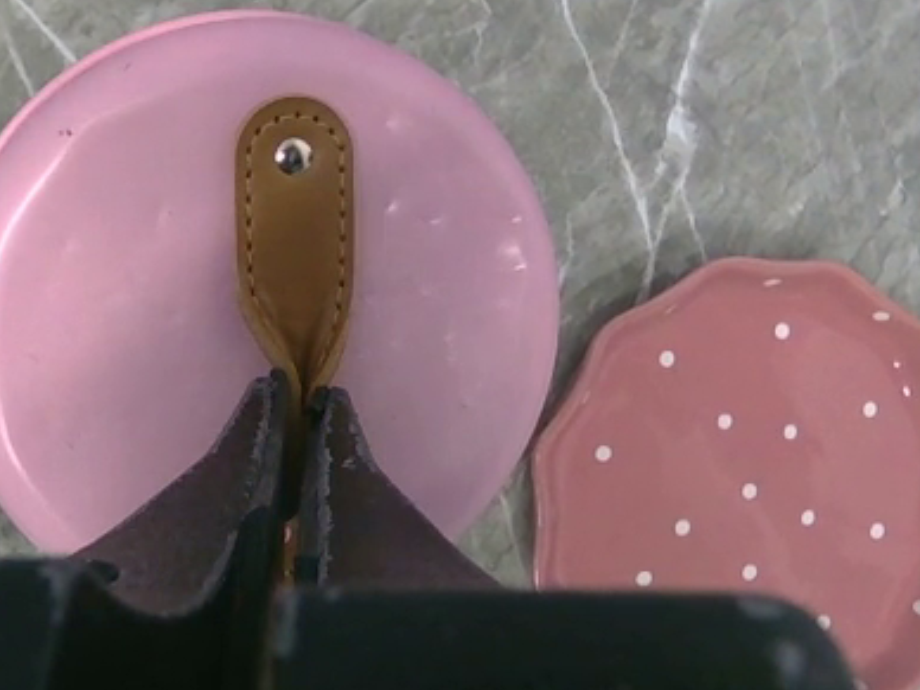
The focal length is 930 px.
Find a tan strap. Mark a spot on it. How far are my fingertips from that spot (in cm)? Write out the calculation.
Where the fingertips would meet: at (308, 403), depth ≈ 14.9 cm
Tan strap: at (297, 219), depth ≈ 14.6 cm
Forward = object depth - fingertip depth = 14.6 - 14.9 = -0.3 cm
Right of the fingertips ≈ -0.2 cm
Down from the fingertips ≈ -2.9 cm
Total distance = √(forward² + right² + down²) = √((-0.3)² + (-0.2)² + (-2.9)²) = 2.9 cm
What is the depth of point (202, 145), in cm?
14.5
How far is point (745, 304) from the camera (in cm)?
36.2
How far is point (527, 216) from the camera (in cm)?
15.8
